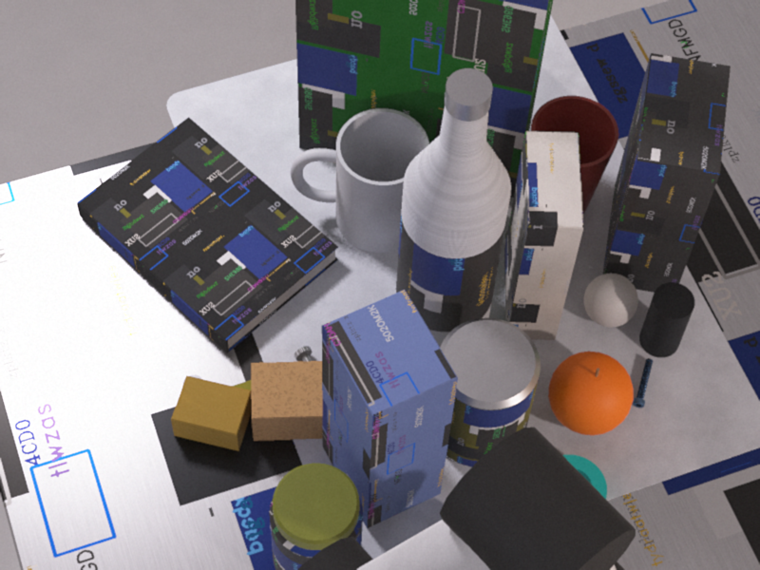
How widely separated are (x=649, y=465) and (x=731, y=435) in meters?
0.070

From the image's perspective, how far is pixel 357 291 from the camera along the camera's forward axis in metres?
1.319

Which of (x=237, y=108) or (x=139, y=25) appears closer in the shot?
(x=237, y=108)

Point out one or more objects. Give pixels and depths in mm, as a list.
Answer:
- box (287, 400): 1224 mm
- block (212, 412): 1230 mm

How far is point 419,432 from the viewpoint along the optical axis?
1110 mm

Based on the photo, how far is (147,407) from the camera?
1.263m

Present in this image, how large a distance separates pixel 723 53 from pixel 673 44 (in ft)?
0.148

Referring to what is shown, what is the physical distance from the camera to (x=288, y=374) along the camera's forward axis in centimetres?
123.5

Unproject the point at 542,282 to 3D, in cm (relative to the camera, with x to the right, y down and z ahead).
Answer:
(12.2, -0.2, 122.2)

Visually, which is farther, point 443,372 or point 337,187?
point 337,187

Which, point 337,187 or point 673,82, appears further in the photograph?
point 337,187

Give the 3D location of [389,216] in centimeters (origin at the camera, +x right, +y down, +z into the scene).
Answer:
(0.7, -5.4, 129.0)

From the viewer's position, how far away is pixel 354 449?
1142 mm

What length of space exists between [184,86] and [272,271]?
3.158 feet

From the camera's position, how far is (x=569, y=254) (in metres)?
1.186

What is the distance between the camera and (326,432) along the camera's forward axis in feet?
3.979

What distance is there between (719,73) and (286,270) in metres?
0.369

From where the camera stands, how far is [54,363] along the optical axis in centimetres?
128.0
